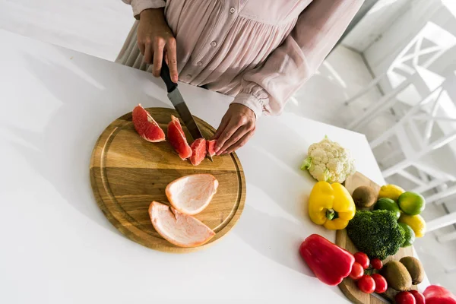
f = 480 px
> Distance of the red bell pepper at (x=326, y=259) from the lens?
88.1 cm
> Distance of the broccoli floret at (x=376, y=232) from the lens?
96.0 cm
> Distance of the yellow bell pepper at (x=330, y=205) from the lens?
95.1 cm
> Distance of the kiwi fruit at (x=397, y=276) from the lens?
93.8 cm
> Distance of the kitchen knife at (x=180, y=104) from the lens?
91.2 cm
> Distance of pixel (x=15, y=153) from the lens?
76.1 cm
